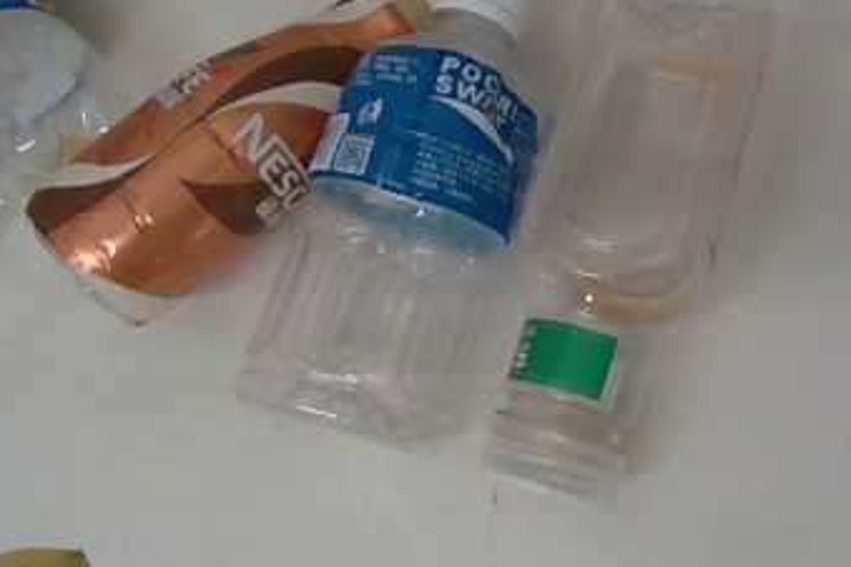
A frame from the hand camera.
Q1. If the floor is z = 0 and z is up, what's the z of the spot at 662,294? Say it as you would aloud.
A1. Zero millimetres

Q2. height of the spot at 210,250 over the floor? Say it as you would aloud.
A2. Forty-one millimetres

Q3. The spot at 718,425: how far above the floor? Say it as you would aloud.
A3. Zero millimetres

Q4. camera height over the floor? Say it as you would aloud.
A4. Three hundred sixteen millimetres

